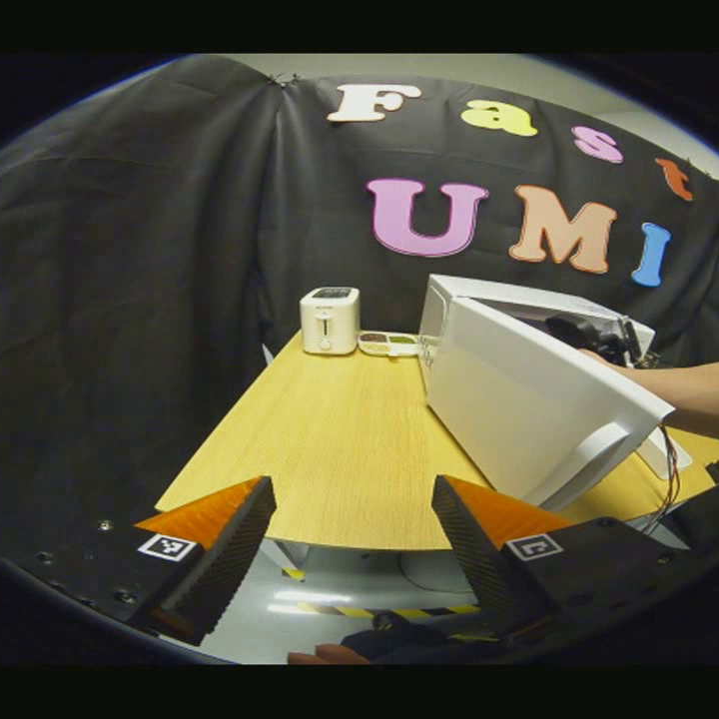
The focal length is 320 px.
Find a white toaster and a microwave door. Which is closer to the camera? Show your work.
White toaster: pixel (330, 320), depth ≈ 68.9 cm
Microwave door: pixel (533, 399), depth ≈ 27.2 cm
Comparison: 27.2 < 68.9
Closer: microwave door
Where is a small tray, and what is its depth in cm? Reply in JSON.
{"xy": [388, 344], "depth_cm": 81.5}
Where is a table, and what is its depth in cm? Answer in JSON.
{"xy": [334, 449], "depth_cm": 41.8}
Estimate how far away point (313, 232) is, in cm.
77.9
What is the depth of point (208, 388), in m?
0.777
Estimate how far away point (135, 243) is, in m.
0.428
